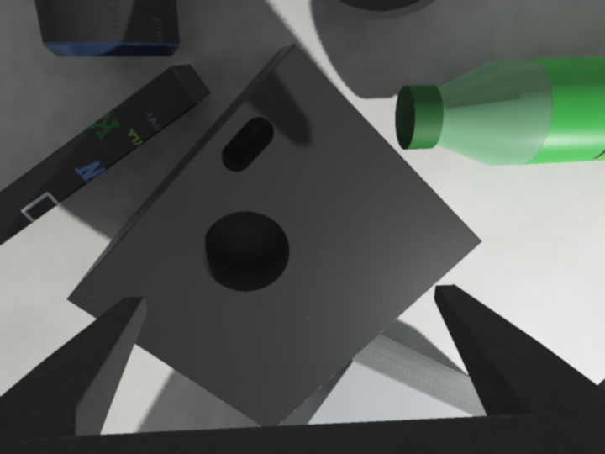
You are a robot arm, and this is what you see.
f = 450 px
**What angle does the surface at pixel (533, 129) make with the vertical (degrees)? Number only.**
82

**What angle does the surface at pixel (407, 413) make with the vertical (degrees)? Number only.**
90

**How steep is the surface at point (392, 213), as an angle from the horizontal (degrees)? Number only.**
0

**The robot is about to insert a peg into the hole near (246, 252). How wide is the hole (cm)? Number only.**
3.4

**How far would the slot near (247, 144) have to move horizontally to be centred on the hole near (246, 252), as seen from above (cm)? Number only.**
4.2

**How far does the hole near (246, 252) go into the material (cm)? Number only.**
1.9

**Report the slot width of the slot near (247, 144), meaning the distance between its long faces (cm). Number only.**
1.1

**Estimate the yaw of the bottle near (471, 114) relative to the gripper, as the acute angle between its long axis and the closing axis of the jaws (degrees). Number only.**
0

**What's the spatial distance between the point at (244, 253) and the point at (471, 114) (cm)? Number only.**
11.8

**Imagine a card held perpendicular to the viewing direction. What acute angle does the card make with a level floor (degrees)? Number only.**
22

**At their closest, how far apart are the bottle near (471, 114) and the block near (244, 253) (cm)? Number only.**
0.7

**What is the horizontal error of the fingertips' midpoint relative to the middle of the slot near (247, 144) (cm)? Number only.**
4.7

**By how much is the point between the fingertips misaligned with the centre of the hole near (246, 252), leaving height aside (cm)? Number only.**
1.6

